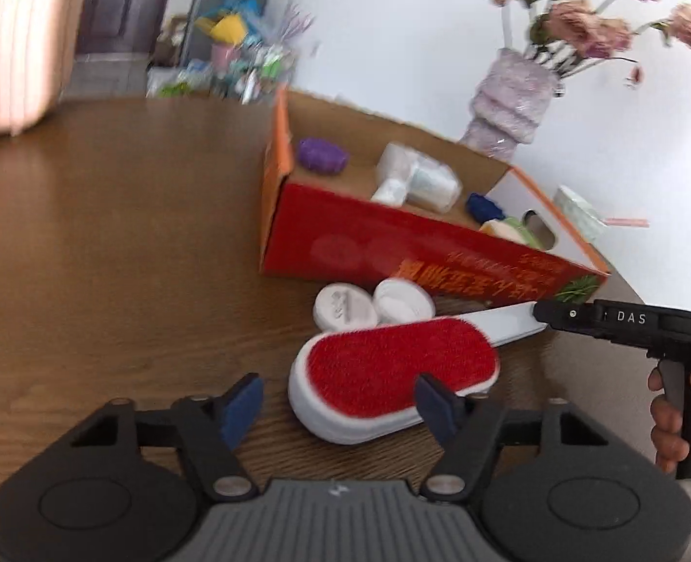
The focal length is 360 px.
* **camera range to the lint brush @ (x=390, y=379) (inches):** 6.7
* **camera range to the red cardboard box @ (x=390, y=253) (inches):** 9.3
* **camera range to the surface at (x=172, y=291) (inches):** 7.7
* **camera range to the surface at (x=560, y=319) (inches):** 9.2
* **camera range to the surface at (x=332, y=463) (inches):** 6.2
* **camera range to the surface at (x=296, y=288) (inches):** 9.2
